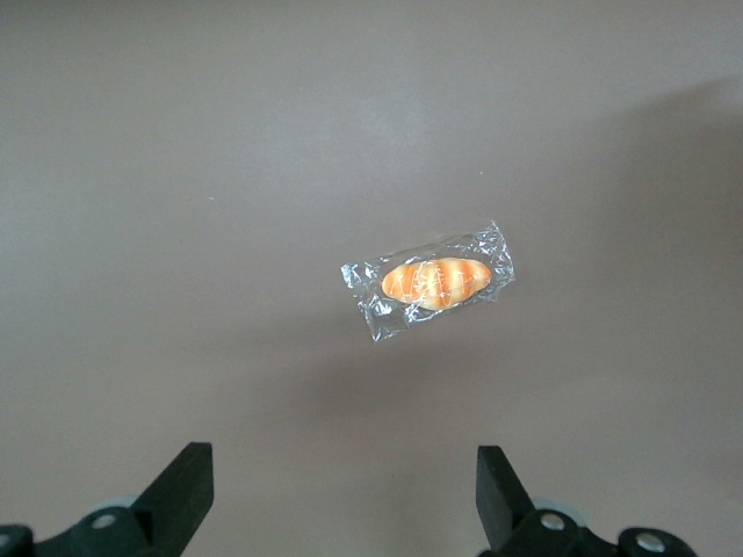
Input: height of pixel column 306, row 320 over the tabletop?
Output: 0 millimetres
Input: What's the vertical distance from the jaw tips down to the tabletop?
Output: 403 millimetres
